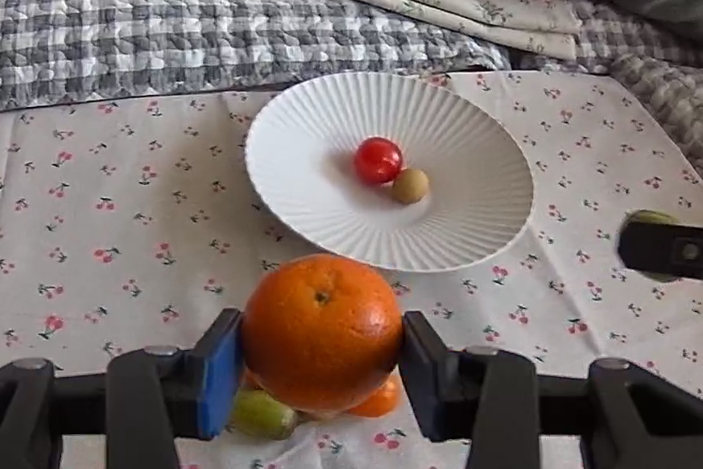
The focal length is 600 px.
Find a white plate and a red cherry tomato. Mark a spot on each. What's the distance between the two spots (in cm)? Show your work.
White plate: pixel (301, 140), depth ~ 46.9 cm
Red cherry tomato: pixel (378, 162), depth ~ 45.3 cm
Offset in the image plane ~ 6.1 cm
Depth offset = 46.9 - 45.3 = 1.6 cm
Total distance = sqrt(offset in the image plane**2 + depth offset**2) = sqrt(6.1**2 + 1.6**2) = 6.3 cm
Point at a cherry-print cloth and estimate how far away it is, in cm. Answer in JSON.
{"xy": [73, 235], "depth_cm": 40.6}
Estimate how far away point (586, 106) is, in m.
0.57
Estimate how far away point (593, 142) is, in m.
0.54
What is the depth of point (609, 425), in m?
0.07
